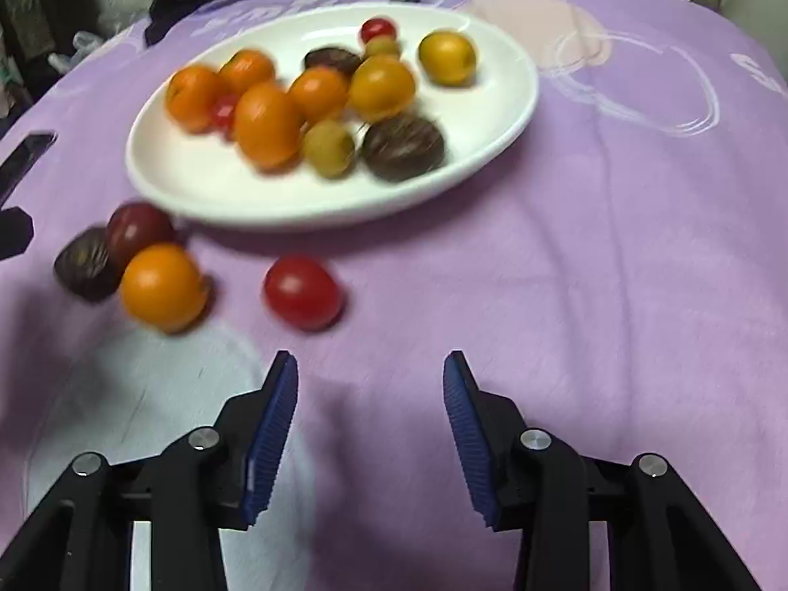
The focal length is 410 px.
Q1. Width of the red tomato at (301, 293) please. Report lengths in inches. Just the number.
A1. 1.3

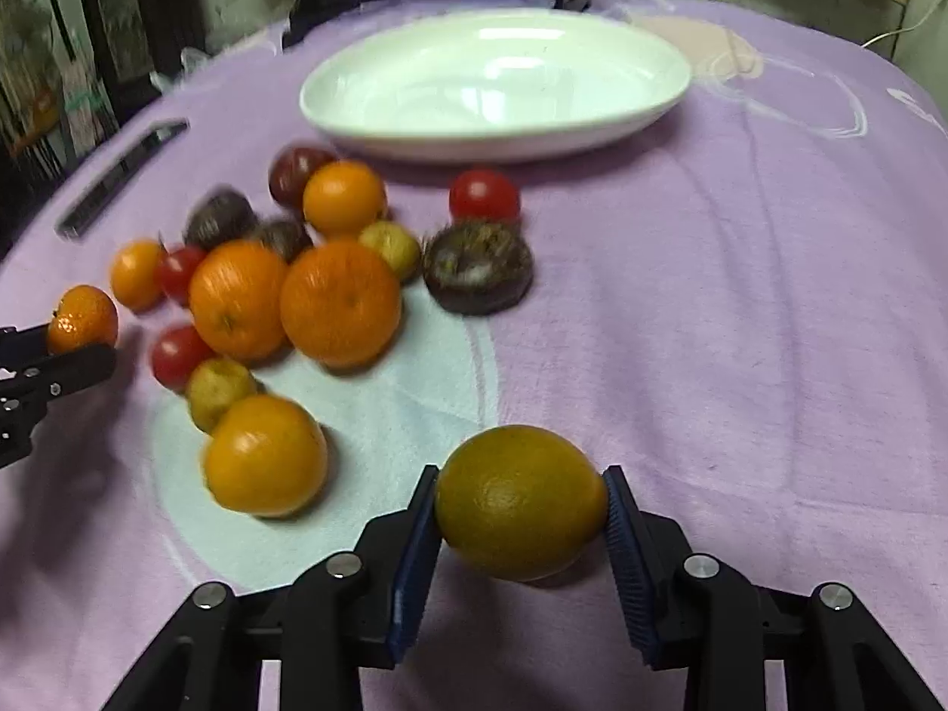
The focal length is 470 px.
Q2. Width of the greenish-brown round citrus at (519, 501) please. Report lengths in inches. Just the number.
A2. 1.5

